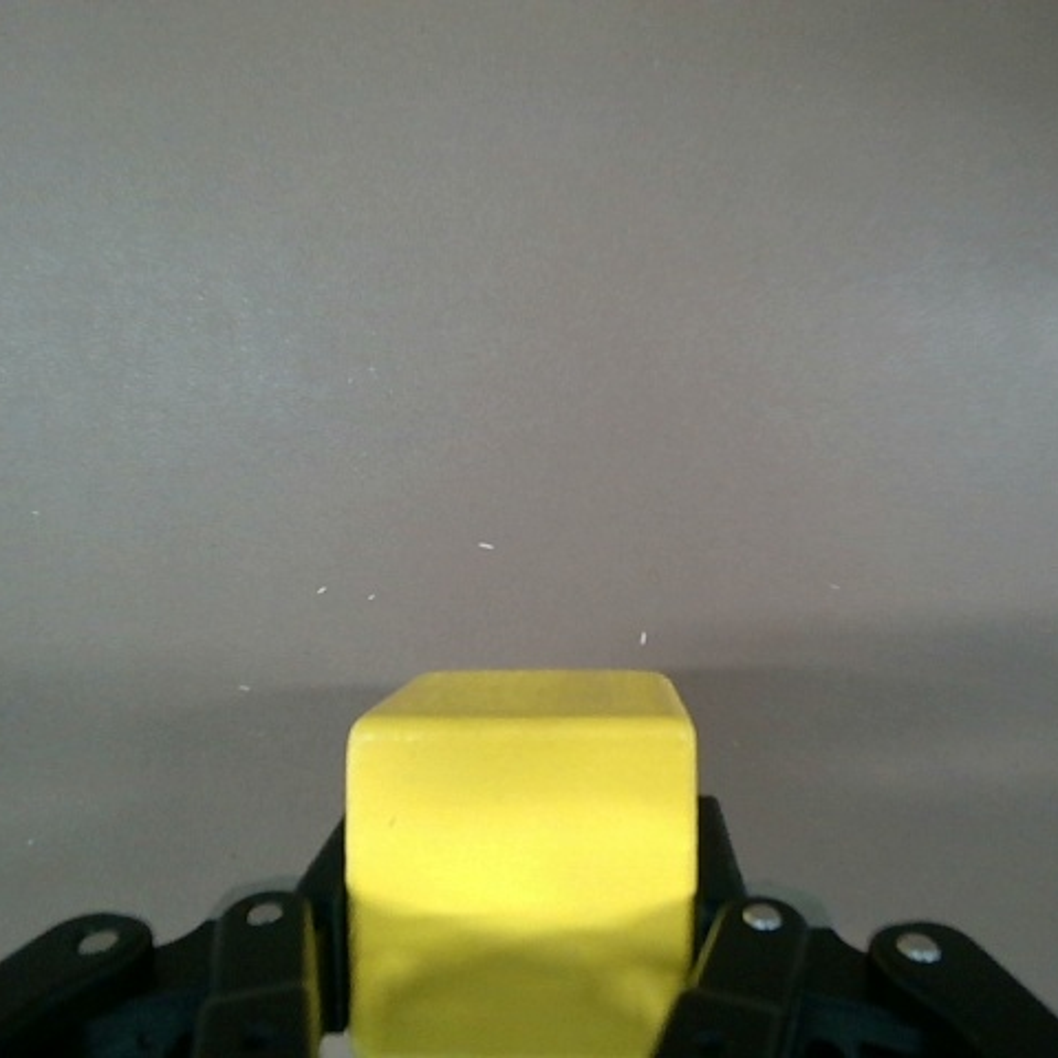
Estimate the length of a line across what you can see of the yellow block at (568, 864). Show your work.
Real size ≈ 4.9 cm
Edges: (347, 864), (695, 864)
Apparent size = 695 - 347 = 348 px
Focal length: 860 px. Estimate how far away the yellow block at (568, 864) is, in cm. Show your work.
Depth = focal length × real size / apparent size = 860 × 4.9 / 348 = 12.1 cm
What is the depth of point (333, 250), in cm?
23.0
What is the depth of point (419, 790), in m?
0.118
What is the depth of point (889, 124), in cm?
22.9
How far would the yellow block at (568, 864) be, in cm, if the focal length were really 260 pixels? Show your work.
Depth = focal length × real size / apparent size = 260 × 4.9 / 348 = 3.7 cm
